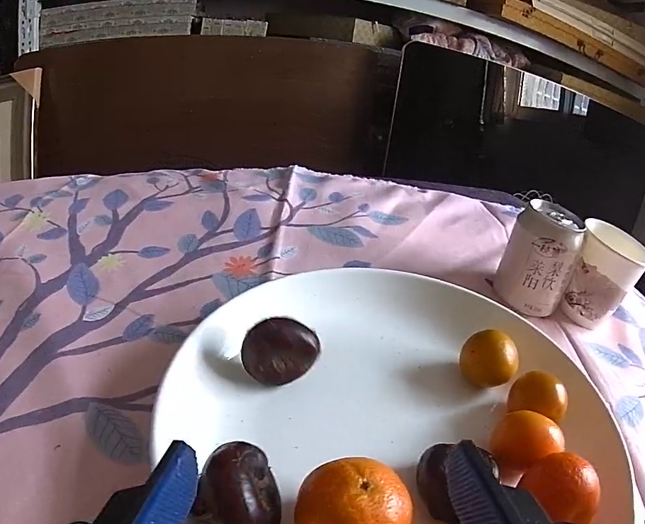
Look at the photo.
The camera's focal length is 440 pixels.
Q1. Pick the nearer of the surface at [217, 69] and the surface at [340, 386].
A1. the surface at [340, 386]

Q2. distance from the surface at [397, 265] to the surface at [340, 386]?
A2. ~16.3 centimeters

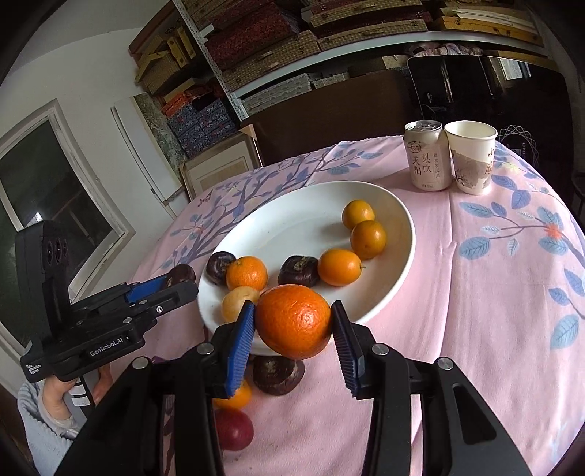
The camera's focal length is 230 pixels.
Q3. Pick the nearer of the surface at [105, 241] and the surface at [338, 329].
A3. the surface at [338, 329]

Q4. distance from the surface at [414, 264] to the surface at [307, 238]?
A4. ~14.0 centimeters

